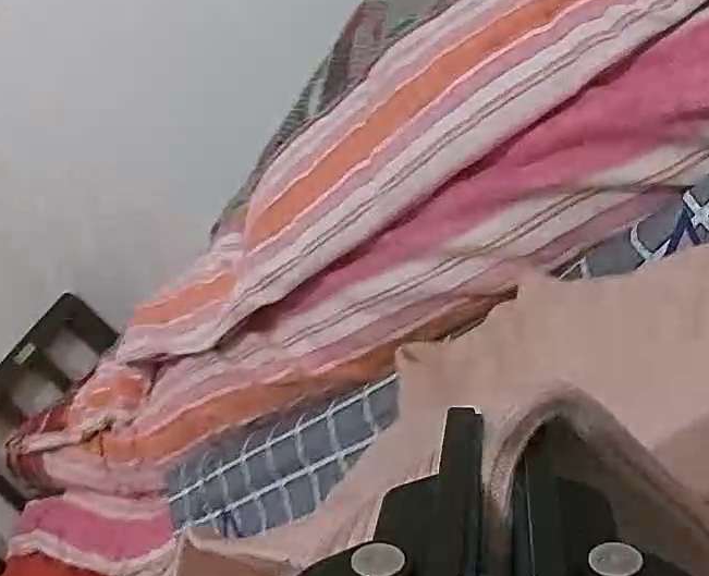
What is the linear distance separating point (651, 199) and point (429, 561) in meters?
0.345

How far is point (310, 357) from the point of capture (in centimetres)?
58.4

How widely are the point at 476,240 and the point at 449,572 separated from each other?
38.5 cm

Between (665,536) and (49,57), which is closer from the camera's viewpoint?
(665,536)

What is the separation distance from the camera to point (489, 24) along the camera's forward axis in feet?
1.409

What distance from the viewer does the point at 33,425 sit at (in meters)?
0.993

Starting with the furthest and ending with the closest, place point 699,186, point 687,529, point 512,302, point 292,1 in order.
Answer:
point 292,1 > point 512,302 > point 699,186 > point 687,529

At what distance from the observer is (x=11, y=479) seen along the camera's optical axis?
3.763ft

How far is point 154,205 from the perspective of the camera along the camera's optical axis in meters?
1.104

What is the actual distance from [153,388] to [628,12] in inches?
27.21

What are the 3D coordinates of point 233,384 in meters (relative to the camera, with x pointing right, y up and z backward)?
(-0.123, -0.096, -0.665)

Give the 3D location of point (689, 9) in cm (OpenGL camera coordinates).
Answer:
(18.3, 15.8, -32.0)

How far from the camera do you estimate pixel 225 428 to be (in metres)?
0.703

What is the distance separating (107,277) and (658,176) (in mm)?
1169

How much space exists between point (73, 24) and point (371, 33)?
0.622 meters

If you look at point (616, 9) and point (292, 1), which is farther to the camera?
point (292, 1)

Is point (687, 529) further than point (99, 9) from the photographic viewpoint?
No

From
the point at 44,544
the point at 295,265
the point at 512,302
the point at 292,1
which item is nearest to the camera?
the point at 512,302

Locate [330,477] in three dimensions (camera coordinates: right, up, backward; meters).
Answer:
(-0.024, -0.157, -0.546)

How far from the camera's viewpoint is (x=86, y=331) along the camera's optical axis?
140.3cm

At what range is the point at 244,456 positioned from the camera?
2.079ft

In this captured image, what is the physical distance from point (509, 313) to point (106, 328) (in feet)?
3.909

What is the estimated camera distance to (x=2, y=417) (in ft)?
3.901
